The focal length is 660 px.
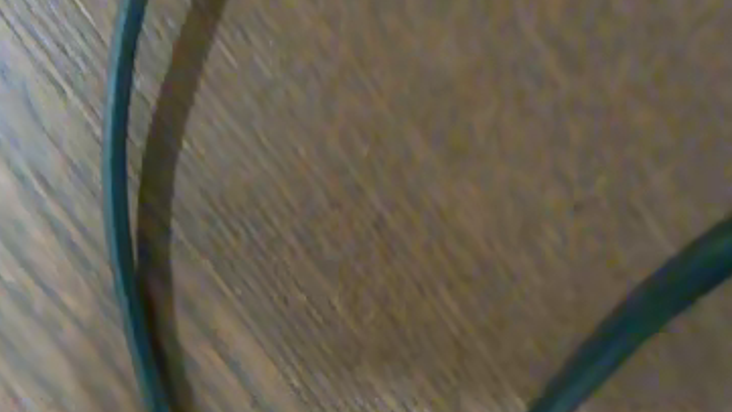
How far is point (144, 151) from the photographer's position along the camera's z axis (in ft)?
0.370

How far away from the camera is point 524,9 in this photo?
0.385ft

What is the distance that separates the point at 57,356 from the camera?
0.110 meters

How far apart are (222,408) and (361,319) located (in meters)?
0.029

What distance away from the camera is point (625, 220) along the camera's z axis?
11.6cm

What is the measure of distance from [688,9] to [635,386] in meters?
0.066

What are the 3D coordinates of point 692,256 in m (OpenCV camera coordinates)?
(0.056, 0.009, 0.116)

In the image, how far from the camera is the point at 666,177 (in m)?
0.116

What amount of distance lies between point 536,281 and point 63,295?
82 millimetres

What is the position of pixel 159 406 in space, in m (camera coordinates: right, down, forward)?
(-0.036, 0.034, 0.109)

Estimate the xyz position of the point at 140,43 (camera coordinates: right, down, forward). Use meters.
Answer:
(-0.039, -0.028, 0.114)

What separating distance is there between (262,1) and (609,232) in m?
0.072

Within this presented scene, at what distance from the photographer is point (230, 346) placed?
0.111 m

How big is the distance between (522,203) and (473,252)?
1.2cm

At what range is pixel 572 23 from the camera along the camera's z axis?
11.8cm

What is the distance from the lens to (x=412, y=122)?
0.115 m

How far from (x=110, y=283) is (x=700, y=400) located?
0.339 ft

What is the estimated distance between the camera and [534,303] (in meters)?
0.114
